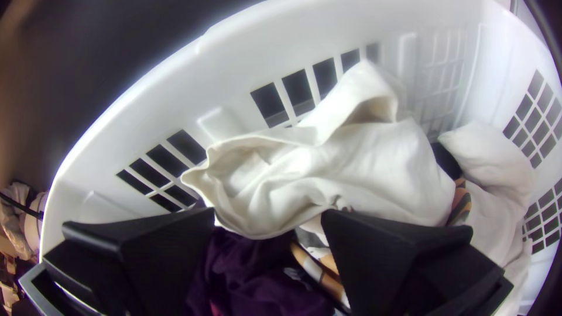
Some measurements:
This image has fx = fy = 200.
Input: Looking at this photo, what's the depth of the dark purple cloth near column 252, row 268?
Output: The dark purple cloth near column 252, row 268 sits about 0.122 meters away.
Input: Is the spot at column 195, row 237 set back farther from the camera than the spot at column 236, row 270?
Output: no
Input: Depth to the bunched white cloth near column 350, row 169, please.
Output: Maybe 0.104 meters.
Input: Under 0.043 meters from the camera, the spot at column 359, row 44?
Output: no
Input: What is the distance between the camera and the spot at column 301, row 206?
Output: Roughly 0.110 meters.
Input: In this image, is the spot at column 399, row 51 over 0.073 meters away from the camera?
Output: yes
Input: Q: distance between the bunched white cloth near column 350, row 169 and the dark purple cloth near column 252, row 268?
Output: Somewhere around 0.089 meters.
